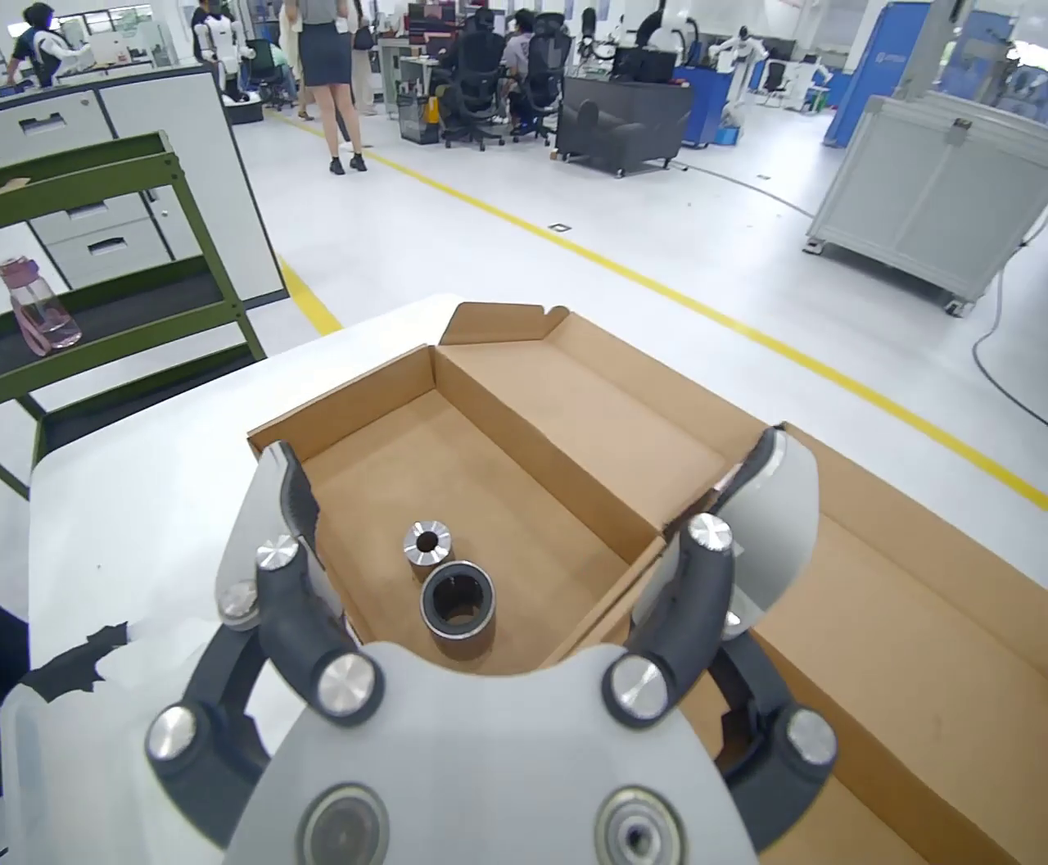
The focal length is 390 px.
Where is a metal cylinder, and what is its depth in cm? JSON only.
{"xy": [456, 602], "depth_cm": 29.6}
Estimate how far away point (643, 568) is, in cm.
28.0
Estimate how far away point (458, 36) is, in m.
3.12
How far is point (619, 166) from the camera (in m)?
2.83
